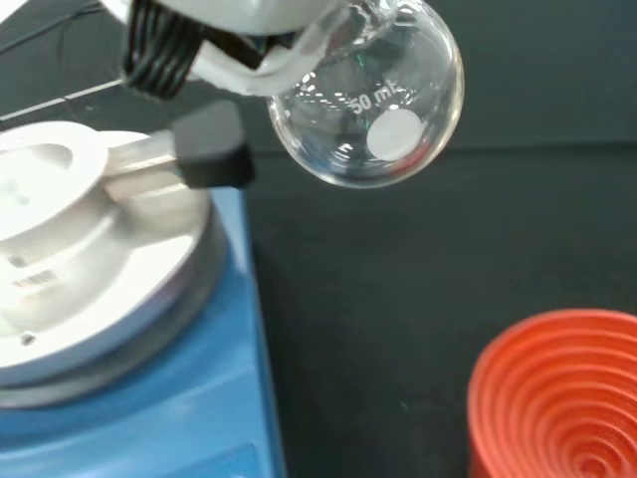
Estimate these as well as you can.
What depth would a depth sensor at the camera report for the red stand?
24.3 centimetres
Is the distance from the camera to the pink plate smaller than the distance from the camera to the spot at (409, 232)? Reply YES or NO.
Not in view
